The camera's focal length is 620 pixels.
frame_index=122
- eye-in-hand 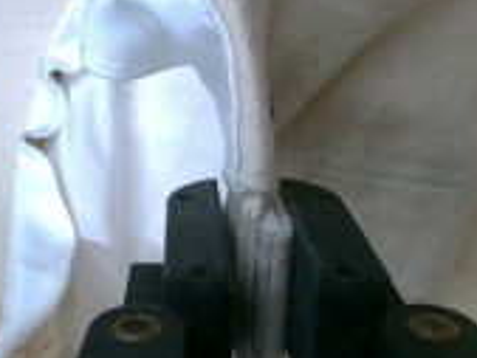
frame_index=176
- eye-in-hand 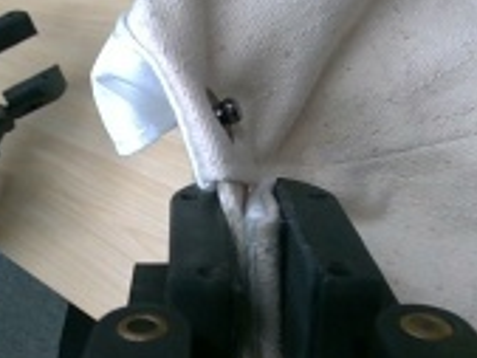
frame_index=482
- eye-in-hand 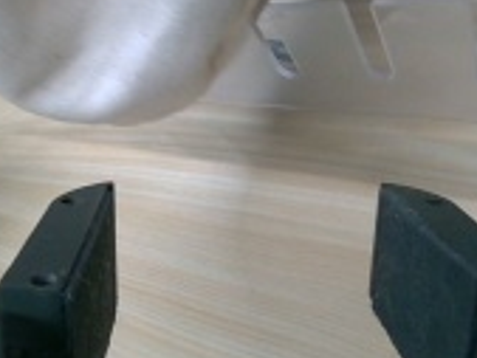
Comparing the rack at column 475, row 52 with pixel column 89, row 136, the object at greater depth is pixel column 89, row 136.
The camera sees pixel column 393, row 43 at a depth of 0.208 m.
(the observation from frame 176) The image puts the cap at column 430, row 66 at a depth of 0.157 m.
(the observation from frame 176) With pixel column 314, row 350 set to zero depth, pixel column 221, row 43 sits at 0.051 m.
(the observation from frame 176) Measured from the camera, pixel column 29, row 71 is 0.490 m away.
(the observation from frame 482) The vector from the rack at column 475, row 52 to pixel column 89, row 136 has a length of 0.219 m.
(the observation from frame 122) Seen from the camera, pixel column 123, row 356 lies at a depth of 0.065 m.
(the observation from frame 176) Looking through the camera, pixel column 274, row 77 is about 0.137 m away.
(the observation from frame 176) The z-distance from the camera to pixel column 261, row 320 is 0.093 m.
